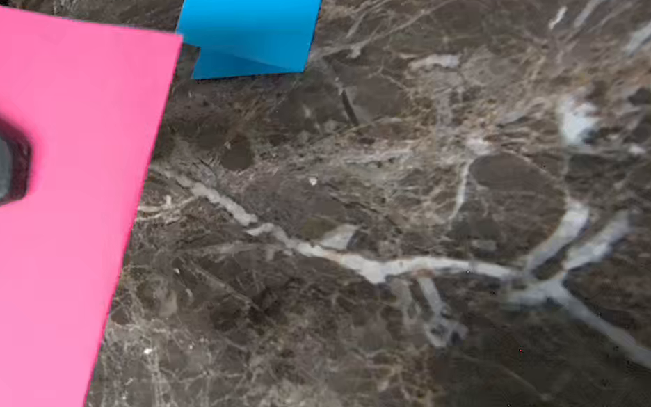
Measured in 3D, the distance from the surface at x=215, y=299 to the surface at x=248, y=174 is 52 millimetres.
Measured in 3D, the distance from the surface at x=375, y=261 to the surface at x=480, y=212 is 34 millimetres.
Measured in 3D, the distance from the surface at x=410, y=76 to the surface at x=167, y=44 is 109 millimetres.
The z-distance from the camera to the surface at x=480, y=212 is 168 millimetres.
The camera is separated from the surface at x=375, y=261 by 172 millimetres.
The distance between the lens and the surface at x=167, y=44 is 105 millimetres.
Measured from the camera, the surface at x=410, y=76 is 192 millimetres away.
